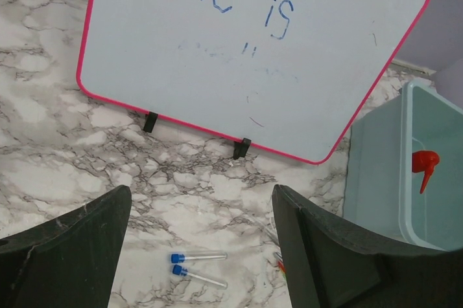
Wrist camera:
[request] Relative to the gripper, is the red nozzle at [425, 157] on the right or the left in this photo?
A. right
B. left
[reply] A
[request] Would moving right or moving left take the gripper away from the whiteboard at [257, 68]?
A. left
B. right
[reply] A
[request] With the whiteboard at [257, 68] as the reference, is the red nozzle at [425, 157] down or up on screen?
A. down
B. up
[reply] A
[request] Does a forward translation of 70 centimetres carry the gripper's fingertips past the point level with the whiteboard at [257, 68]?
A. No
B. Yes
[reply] B
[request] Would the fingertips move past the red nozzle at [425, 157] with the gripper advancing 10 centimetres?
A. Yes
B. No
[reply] B
